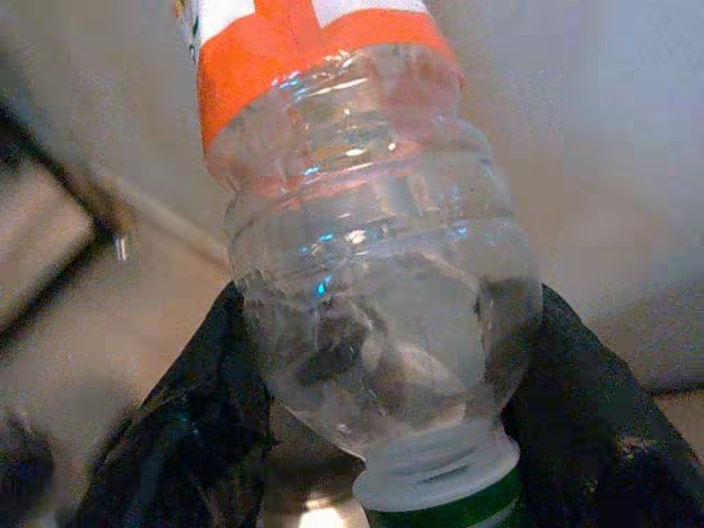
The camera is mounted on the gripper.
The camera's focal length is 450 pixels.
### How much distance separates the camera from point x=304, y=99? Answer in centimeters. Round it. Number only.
7

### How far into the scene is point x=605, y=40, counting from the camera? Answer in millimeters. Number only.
153

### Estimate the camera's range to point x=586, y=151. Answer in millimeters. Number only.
196

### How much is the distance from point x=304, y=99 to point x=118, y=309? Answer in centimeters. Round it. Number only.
94

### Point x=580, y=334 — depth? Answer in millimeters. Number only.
68

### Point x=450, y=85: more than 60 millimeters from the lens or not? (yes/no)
Yes.

